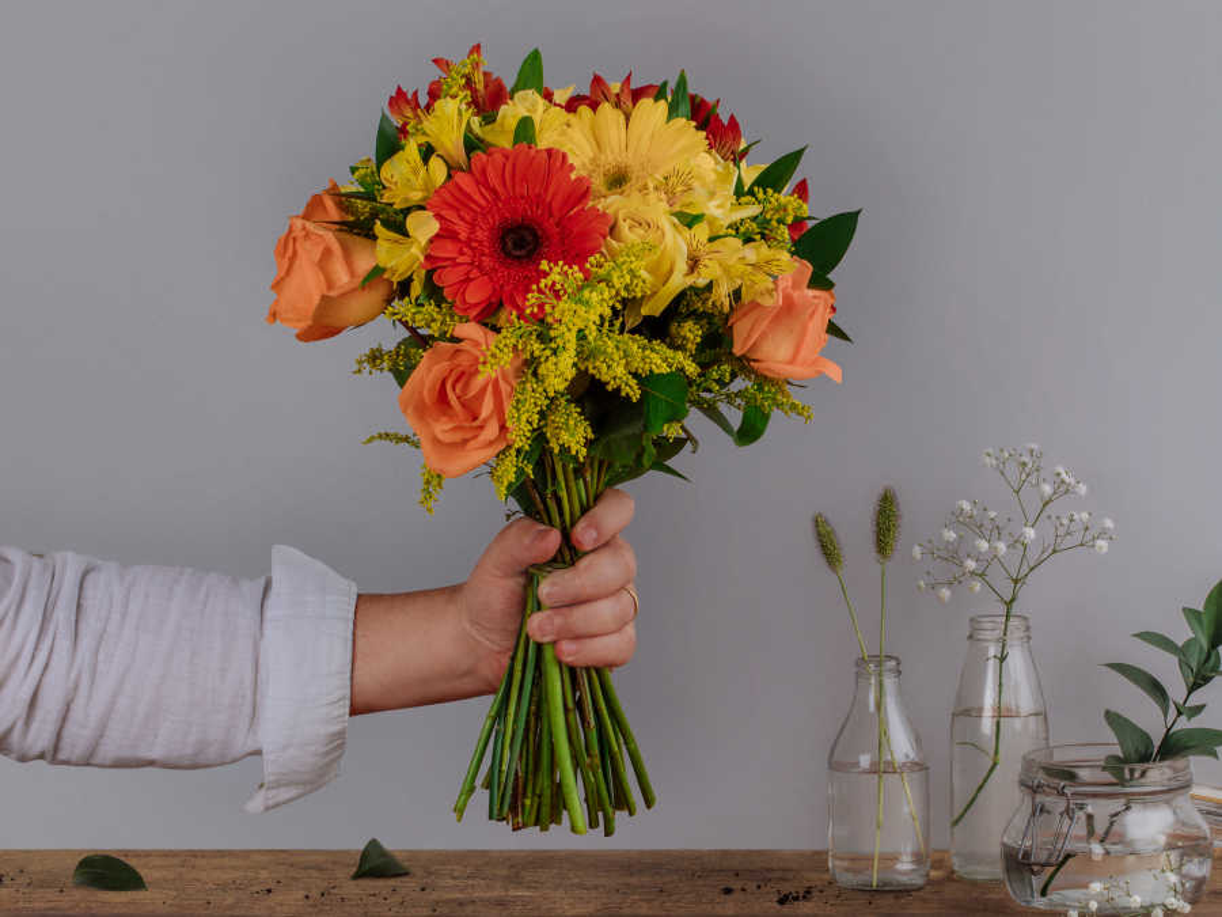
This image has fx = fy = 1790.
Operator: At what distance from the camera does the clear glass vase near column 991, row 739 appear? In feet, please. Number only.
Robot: 3.8
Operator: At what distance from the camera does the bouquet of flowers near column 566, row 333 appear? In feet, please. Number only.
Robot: 3.0
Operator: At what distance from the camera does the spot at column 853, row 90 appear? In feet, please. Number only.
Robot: 4.1
